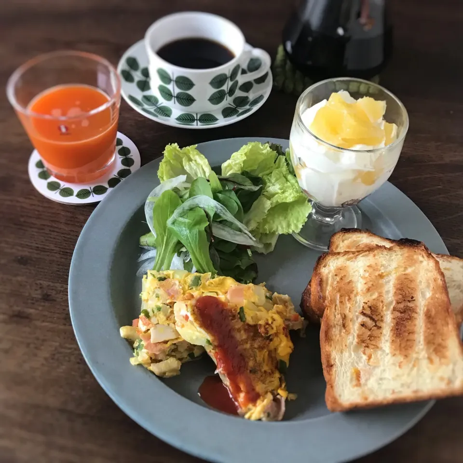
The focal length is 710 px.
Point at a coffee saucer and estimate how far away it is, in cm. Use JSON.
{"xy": [185, 118], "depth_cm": 60.1}
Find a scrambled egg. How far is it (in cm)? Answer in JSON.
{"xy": [219, 333], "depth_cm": 46.6}
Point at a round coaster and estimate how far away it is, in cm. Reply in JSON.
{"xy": [88, 188], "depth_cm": 57.2}
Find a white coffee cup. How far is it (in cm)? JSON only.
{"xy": [201, 80], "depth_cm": 58.5}
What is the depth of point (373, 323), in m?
0.477
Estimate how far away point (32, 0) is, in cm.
73.0
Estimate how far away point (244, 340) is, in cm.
47.1
